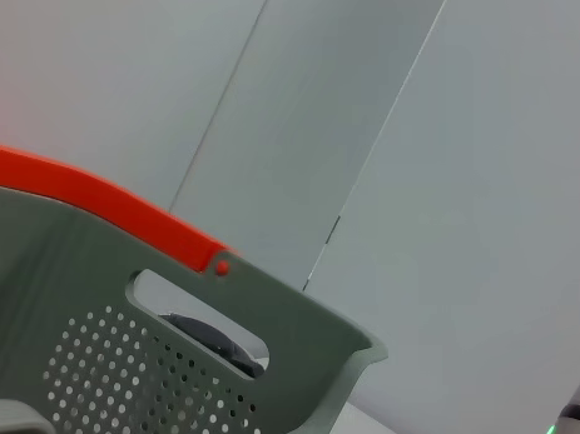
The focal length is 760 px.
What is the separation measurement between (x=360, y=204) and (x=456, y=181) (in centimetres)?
13.0

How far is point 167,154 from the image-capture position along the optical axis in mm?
653

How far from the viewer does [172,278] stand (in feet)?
1.608

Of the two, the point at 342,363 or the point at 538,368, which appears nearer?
the point at 342,363

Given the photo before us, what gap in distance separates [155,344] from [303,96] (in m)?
0.397

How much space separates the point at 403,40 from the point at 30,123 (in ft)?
1.866

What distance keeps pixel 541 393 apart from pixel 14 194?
0.662 metres

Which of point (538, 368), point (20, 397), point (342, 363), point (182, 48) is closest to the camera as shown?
point (342, 363)

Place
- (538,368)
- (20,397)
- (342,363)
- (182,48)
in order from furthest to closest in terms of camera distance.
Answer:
1. (538,368)
2. (182,48)
3. (20,397)
4. (342,363)

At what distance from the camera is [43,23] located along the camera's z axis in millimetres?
483

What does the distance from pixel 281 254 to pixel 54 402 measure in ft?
1.501

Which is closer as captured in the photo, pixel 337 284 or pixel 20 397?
pixel 20 397

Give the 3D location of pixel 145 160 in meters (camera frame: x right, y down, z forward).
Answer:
(-0.120, -0.047, 0.631)

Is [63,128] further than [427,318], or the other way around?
[427,318]

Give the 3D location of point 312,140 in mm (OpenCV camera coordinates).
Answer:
(26, -87, 871)

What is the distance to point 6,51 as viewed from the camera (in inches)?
18.48

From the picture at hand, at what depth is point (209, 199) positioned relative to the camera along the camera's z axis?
29.15 inches

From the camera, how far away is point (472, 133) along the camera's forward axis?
3.121 feet

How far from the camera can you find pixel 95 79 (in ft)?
1.783

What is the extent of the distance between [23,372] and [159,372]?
9.9 cm

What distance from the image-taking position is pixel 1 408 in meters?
0.163

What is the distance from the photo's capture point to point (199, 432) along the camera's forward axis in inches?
18.37

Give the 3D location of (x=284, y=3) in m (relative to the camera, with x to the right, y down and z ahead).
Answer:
(-0.005, -0.197, 0.703)
